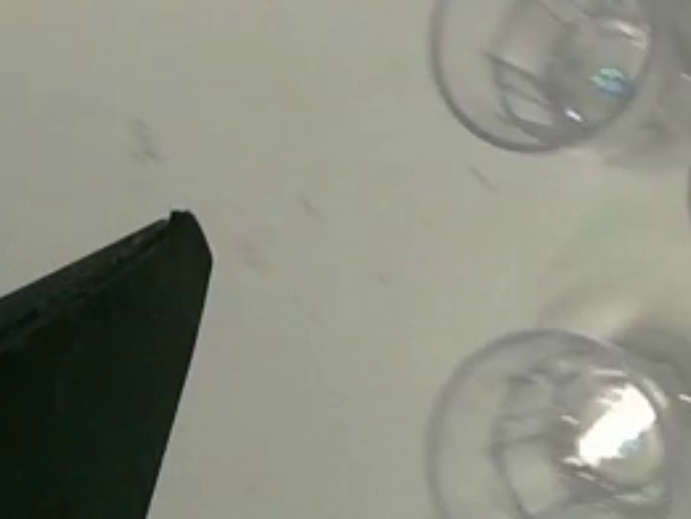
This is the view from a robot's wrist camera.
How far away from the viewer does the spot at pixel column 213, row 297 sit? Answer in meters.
About 0.52 metres.
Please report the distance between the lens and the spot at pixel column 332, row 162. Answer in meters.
Around 0.49 metres.
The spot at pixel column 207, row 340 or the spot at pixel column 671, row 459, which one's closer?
It looks like the spot at pixel column 671, row 459 is nearer.
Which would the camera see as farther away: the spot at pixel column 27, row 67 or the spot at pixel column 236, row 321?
My answer is the spot at pixel column 27, row 67.
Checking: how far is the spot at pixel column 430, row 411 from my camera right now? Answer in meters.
Depth: 0.46 metres.
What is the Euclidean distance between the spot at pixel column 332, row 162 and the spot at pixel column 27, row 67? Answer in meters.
0.20 metres
